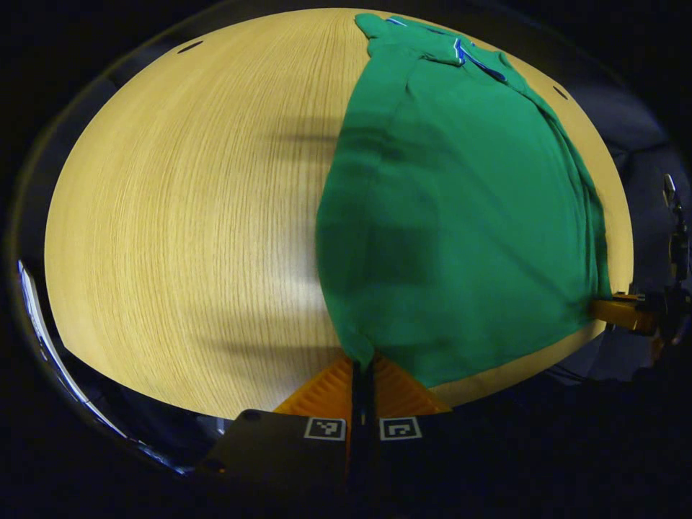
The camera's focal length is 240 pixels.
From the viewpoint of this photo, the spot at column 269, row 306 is 14.9 cm away.
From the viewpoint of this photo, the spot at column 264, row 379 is 14.9 cm away.
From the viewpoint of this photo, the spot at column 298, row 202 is 14.9 cm away.
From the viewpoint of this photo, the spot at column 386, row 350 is 16.4 cm away.
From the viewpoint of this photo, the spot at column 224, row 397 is 14.8 cm away.
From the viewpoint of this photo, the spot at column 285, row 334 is 15.0 cm away.
